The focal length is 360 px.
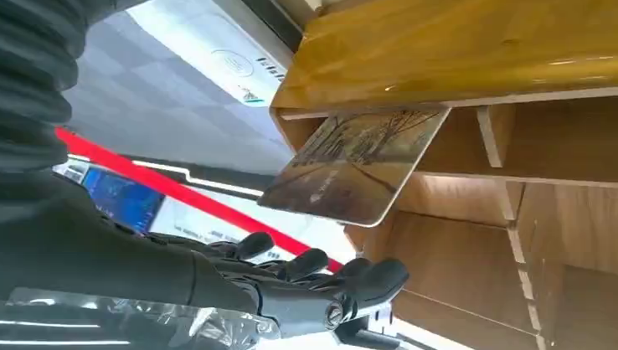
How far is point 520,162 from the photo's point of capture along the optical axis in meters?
0.118

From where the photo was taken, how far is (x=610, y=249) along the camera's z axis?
0.172 m

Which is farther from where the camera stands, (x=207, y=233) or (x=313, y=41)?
(x=207, y=233)

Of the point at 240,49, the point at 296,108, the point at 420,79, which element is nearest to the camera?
the point at 420,79

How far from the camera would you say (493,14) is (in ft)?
0.367

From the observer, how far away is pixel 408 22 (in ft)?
0.455

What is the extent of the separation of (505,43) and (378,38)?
54 mm

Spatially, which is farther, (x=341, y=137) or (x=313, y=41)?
(x=313, y=41)

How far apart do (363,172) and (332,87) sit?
56 mm

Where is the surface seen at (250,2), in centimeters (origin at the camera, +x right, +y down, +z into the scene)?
(-3.0, -8.9, 18.6)

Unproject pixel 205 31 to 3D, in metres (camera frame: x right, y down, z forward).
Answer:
(-0.058, -0.080, 0.201)

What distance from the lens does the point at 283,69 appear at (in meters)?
0.212

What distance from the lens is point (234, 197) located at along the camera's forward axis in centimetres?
401.3

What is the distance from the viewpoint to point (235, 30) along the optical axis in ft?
0.627

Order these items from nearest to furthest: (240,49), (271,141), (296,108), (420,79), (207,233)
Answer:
(420,79) < (296,108) < (240,49) < (271,141) < (207,233)

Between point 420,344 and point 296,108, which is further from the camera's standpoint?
point 420,344

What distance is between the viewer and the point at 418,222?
0.789 feet

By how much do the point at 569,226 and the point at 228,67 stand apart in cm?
21.2

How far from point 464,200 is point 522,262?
6.7cm

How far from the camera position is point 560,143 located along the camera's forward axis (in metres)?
0.113

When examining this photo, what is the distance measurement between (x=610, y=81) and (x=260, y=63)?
17.0 centimetres

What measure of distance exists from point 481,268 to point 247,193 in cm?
376.0

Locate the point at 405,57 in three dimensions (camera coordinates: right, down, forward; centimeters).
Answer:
(3.5, -4.3, 13.1)
